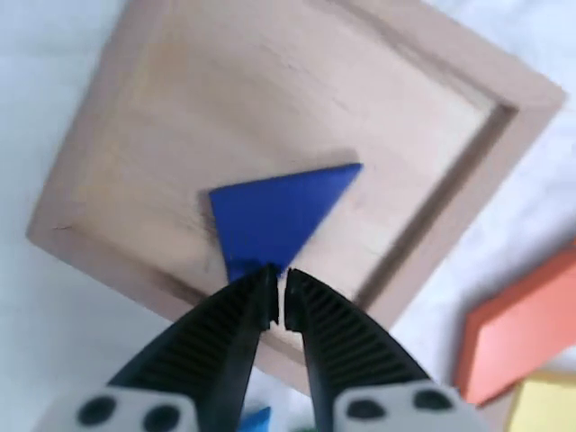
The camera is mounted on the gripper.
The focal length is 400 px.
### Estimate how far from the lens the spot at pixel column 146, row 318 is. Roughly is fine.
14 cm.

### Estimate how far from the lens the square wooden tray at column 504, row 100 is. Roughly is fine.
11 cm.

### Estimate how far from the lens the large blue triangle at column 274, row 217 is. Roughly is fine.
13 cm.

### Estimate how far from the lens the spot at pixel column 429, row 364 is. Roughly is fine.
14 cm.

### Estimate how far from the lens the spot at pixel column 539, row 202 is. Roughly is fine.
13 cm.

### Estimate how far from the lens the spot at pixel column 553, row 348 is. Roughly is fine.
13 cm.

### The spot at pixel column 284, row 400 vs the spot at pixel column 148, row 129: is the first one nearer the camera? (yes/no)
No.

